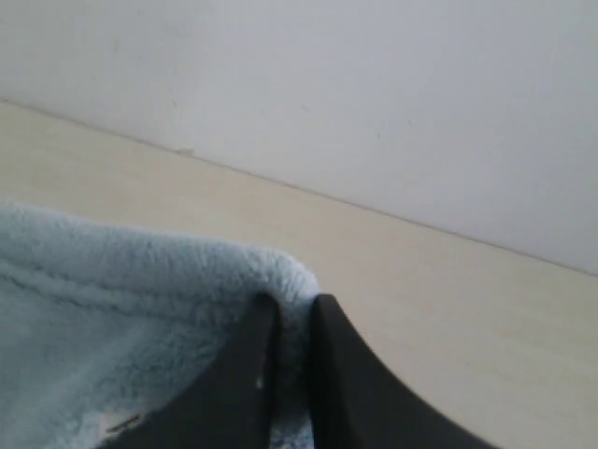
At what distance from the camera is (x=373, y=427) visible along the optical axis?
0.211 feet

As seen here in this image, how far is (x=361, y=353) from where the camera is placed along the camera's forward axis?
88 mm

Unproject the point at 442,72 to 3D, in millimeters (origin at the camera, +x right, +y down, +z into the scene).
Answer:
(121, -111, 387)

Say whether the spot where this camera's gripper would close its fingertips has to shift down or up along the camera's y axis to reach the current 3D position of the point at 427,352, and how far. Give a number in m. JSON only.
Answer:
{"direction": "down", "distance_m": 0.096}

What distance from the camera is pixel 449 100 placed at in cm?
40.3

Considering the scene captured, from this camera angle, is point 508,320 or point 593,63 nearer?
point 593,63

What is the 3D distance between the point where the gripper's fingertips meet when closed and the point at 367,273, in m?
0.347

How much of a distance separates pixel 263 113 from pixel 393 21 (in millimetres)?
161

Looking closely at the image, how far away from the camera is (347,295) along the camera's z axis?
437mm

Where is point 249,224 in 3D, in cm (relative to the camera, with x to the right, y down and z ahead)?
(-5.1, 2.0, 48.2)

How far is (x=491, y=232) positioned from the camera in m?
0.497

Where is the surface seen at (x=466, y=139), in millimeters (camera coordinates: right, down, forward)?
(155, -61, 425)

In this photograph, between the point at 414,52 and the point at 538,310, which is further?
the point at 538,310

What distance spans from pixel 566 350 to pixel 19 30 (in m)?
0.626

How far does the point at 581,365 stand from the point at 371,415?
0.442 meters

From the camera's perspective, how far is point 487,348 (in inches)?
16.42

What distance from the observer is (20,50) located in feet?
1.656

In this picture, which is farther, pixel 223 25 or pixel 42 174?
pixel 42 174

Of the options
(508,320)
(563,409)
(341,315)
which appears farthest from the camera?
(508,320)

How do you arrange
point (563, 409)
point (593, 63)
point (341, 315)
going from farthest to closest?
point (563, 409) > point (593, 63) > point (341, 315)

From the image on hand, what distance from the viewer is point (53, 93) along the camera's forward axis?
53.8 centimetres

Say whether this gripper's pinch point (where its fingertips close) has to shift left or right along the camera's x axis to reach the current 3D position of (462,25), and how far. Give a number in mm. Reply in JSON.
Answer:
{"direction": "right", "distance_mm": 126}

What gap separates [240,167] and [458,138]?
0.795ft

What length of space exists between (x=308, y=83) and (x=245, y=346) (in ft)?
1.220

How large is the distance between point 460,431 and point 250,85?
1.385 ft

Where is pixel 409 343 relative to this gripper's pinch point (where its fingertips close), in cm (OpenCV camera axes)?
(9.9, 9.0, 29.0)

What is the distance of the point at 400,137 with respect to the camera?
17.50 inches
